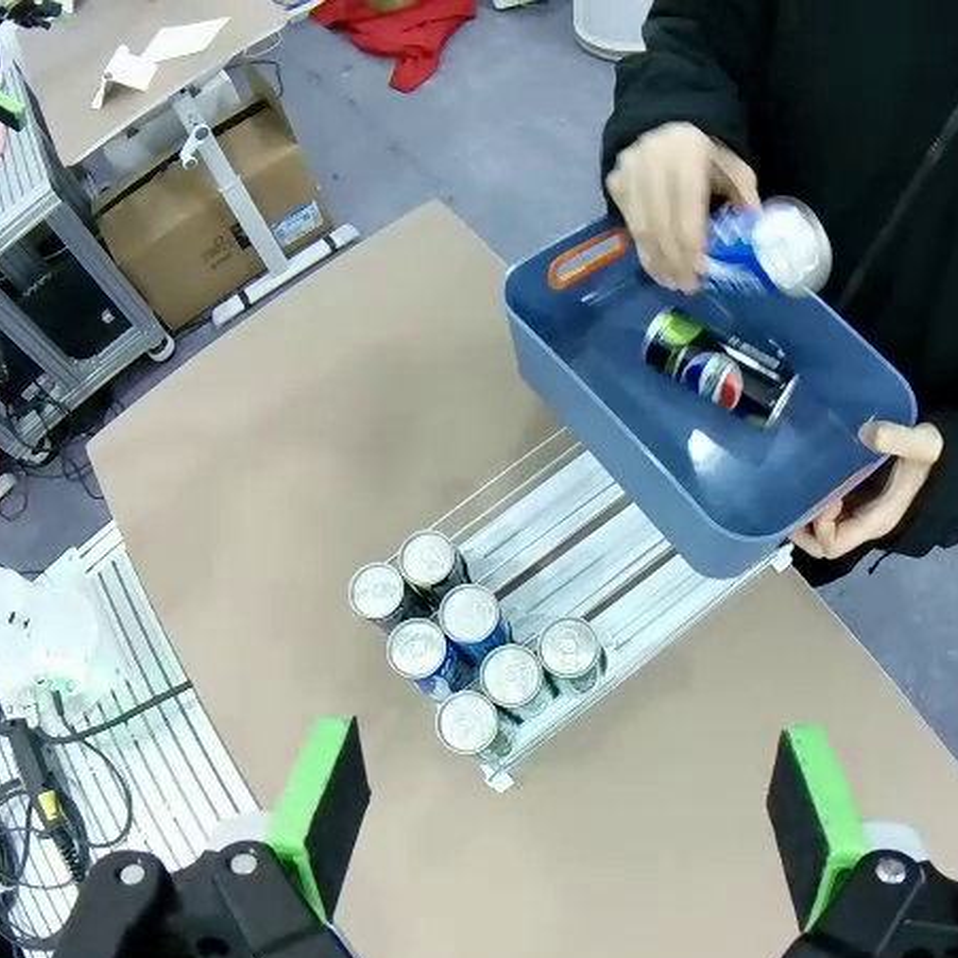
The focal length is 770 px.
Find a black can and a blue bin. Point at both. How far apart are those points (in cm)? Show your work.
Black can: at (748, 381), depth ~ 56.9 cm
Blue bin: at (723, 487), depth ~ 59.0 cm
Gap across the image ~ 8.3 cm
Depth gap = 59.0 - 56.9 = 2.1 cm
Total distance = sqrt(gap across the image**2 + depth gap**2) = sqrt(8.3**2 + 2.1**2) = 8.6 cm
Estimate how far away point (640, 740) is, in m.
0.73
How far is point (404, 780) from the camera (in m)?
0.73
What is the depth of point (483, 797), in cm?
72.1
